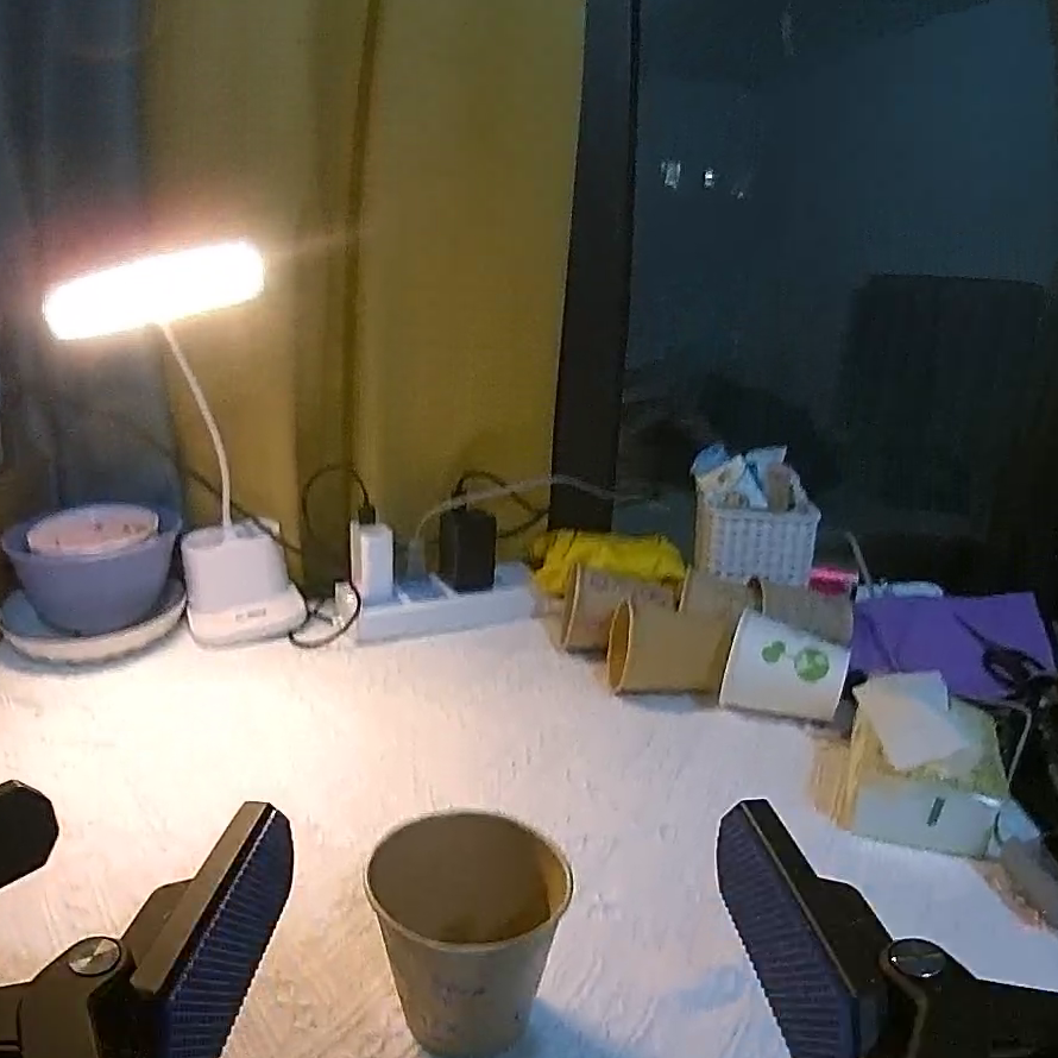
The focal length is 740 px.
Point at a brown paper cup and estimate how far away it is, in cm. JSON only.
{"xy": [656, 649], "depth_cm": 50.6}
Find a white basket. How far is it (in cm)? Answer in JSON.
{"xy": [736, 542], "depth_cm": 59.1}
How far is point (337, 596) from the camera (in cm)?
63.8
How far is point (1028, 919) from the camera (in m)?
0.29
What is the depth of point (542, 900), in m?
0.26
